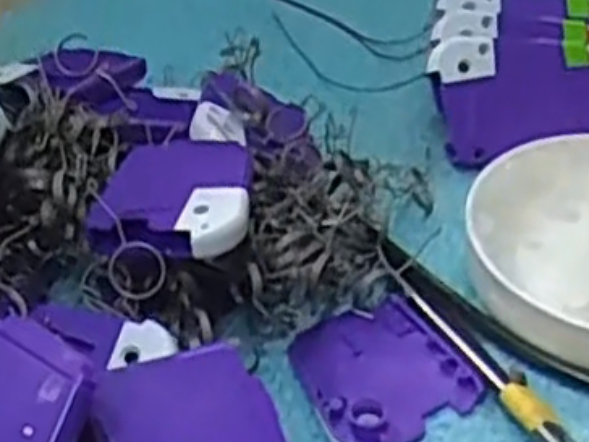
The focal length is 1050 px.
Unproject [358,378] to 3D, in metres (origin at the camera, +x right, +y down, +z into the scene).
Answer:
(0.021, 0.053, 0.357)

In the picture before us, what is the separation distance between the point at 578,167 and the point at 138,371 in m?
0.20

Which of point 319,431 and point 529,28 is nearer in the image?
point 319,431

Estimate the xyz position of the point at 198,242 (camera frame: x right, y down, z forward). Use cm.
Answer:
(-3.0, 0.7, 32.9)

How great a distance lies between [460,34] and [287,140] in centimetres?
9.9

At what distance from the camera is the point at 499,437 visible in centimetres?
33.8

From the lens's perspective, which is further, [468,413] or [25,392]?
[468,413]

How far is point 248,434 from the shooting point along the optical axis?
1.003ft

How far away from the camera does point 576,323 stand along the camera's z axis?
342 millimetres

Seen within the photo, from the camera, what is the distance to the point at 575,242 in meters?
0.39

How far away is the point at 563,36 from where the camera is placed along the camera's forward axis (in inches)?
17.98

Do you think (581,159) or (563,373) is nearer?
(563,373)

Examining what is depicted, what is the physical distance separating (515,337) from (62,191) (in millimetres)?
161

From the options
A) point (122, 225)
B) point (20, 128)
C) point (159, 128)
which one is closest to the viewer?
point (122, 225)

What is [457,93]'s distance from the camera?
441 millimetres

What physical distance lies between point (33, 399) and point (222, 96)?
17.9cm

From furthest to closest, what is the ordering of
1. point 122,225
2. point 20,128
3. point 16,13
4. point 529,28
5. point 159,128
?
point 16,13 > point 529,28 > point 159,128 > point 20,128 > point 122,225

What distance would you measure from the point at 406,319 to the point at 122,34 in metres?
0.25

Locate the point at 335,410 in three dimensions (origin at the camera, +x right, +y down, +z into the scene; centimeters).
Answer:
(1.3, 6.2, 34.3)

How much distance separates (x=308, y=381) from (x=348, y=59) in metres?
0.20

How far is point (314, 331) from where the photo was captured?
375 millimetres

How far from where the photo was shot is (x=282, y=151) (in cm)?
39.8

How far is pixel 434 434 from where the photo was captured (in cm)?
34.1
